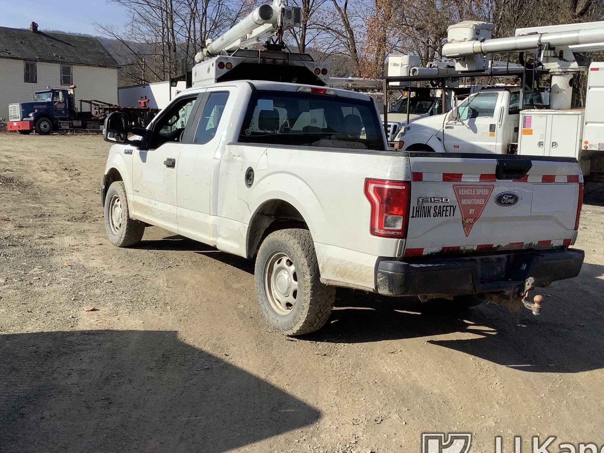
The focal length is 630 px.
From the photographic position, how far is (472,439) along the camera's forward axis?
358cm

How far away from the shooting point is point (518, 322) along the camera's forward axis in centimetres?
568

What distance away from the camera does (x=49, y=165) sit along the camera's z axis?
55.4 feet

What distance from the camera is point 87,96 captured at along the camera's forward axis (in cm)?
4616

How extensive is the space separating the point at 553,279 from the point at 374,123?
2.55m

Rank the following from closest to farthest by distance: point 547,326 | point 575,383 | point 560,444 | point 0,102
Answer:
point 560,444 → point 575,383 → point 547,326 → point 0,102

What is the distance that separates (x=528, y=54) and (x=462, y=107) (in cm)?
192

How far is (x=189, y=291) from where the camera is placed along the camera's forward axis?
620cm

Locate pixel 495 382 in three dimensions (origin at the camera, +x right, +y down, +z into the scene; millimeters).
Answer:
(1348, 1088, 4351)

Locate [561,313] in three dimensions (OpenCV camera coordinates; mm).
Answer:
(2475, 825, 5961)

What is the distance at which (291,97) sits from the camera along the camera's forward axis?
6.05 metres

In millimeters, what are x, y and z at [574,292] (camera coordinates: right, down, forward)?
(2903, 704, 6660)

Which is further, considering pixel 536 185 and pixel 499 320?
pixel 499 320

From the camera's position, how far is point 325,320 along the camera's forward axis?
489 cm

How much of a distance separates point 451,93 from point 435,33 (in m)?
10.3

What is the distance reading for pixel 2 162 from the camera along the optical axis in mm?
16771

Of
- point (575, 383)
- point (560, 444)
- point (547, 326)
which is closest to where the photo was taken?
point (560, 444)

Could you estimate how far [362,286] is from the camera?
14.0 ft

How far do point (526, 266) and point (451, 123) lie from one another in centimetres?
1002

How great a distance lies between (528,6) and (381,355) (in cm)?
2278

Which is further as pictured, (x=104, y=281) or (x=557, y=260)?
(x=104, y=281)

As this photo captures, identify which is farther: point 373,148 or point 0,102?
point 0,102

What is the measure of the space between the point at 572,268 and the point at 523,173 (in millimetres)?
933
